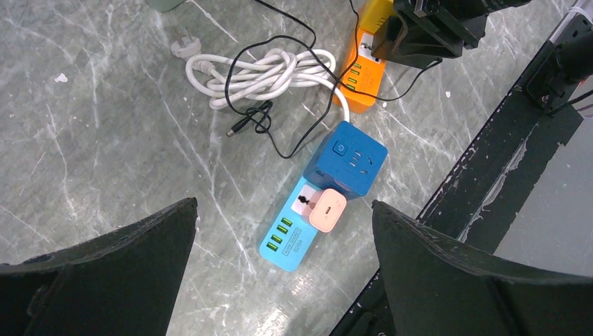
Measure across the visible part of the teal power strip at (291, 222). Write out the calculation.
Physical size: about 4.8 cm
Endpoints: (278, 214), (315, 236)
Size in pixels = sqrt((315 - 278)^2 + (236 - 214)^2) = 43 px
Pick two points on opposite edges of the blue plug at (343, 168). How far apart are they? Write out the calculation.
Physical size: about 6.5 cm
Endpoints: (331, 188), (365, 134)
Size in pixels = sqrt((365 - 331)^2 + (188 - 134)^2) = 64 px
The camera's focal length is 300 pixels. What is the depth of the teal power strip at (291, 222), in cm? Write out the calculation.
Depth = focal length * physical size / size in pixels = 300 * 4.8 / 43 = 33.5 cm
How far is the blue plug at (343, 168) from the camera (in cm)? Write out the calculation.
Depth = focal length * physical size / size in pixels = 300 * 6.5 / 64 = 30.5 cm
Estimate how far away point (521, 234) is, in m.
0.432
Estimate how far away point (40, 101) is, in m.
0.334
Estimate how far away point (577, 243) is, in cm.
45.1
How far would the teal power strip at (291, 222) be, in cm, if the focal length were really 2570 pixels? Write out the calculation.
Depth = focal length * physical size / size in pixels = 2570 * 4.8 / 43 = 286.9 cm
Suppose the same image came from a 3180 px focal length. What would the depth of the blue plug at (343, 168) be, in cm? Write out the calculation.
Depth = focal length * physical size / size in pixels = 3180 * 6.5 / 64 = 323.0 cm
